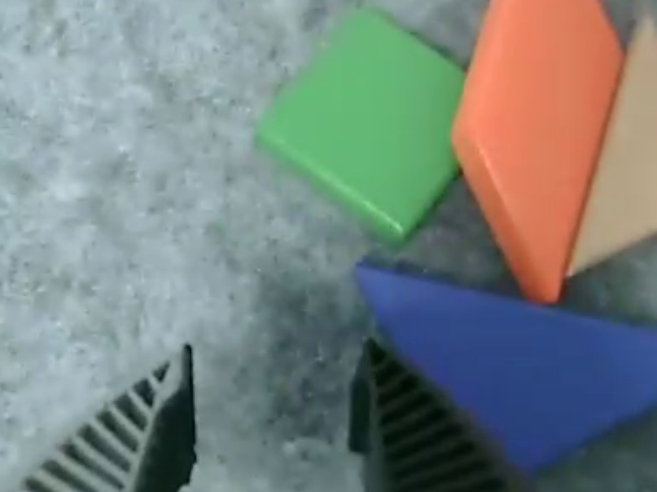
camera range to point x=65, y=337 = 0.147 metres
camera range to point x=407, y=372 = 0.119 metres
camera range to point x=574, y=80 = 0.132 metres
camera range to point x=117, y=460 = 0.098 metres
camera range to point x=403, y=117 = 0.135 metres
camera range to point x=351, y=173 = 0.133 metres
